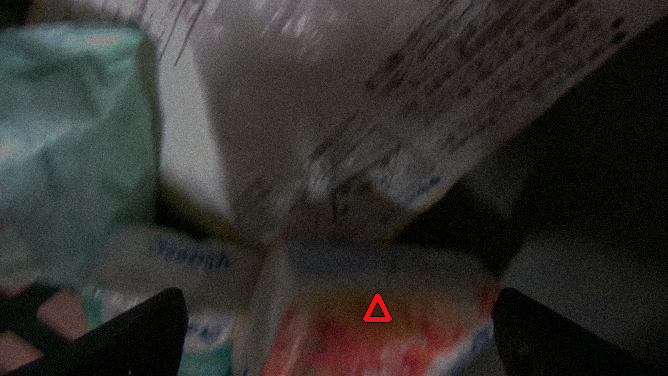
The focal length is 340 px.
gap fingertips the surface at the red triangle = 1.7 cm
